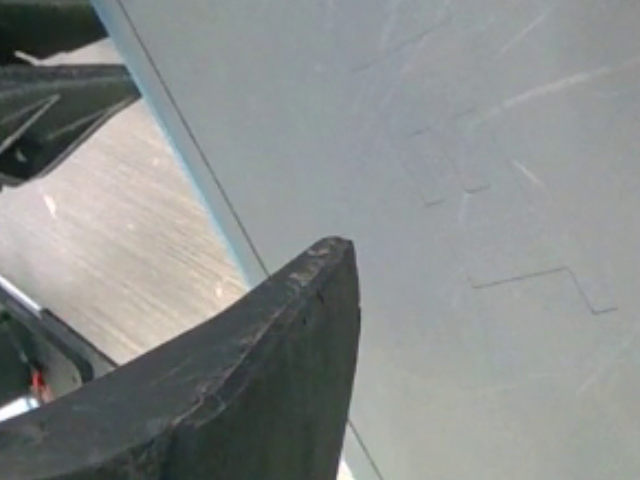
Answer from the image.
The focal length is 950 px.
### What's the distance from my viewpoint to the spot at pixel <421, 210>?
Approximately 0.271 m.

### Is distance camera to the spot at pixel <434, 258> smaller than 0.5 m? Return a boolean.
True

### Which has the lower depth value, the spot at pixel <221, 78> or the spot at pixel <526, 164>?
The spot at pixel <526, 164>.

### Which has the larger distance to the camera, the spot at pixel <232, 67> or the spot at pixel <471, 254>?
The spot at pixel <232, 67>.

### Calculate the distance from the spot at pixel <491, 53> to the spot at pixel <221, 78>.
Approximately 0.128 m.

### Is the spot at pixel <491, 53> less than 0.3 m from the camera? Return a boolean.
True

